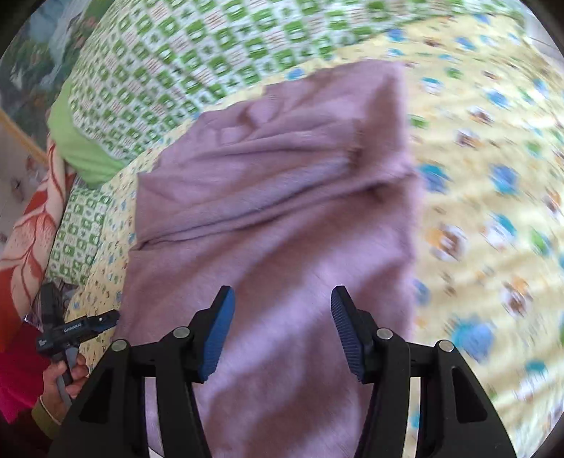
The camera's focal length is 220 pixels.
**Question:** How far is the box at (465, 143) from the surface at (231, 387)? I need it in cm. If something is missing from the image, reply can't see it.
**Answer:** can't see it

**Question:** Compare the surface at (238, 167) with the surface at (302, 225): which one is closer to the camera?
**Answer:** the surface at (302, 225)

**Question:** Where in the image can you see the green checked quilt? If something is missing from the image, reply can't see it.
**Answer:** (198, 56)

